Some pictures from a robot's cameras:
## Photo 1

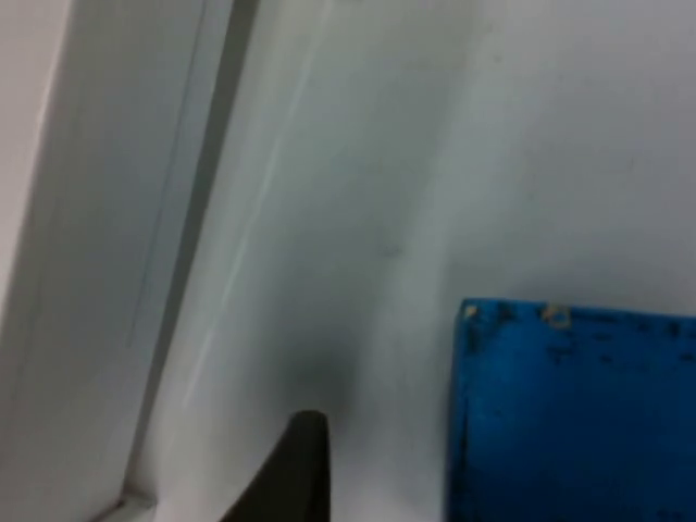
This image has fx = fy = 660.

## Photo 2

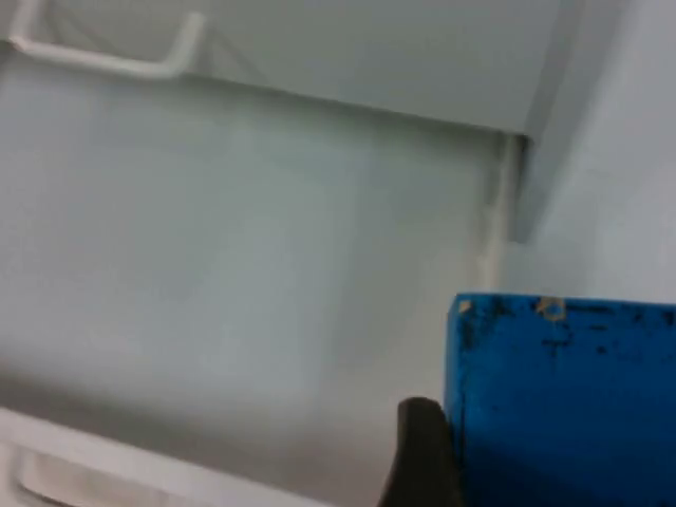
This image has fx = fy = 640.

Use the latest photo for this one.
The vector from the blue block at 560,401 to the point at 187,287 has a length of 0.267 m.
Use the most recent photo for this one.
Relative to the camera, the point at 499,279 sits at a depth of 0.330 m.
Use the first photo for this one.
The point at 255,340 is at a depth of 0.165 m.
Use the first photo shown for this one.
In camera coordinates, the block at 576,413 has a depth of 0.105 m.
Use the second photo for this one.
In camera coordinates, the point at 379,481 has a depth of 0.297 m.
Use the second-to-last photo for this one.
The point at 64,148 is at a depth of 0.102 m.
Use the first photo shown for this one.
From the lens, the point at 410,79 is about 0.172 m away.
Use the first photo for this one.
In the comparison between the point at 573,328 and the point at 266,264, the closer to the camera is the point at 573,328.
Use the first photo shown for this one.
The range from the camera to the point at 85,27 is 0.100 m.
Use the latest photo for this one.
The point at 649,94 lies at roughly 0.363 m from the camera.
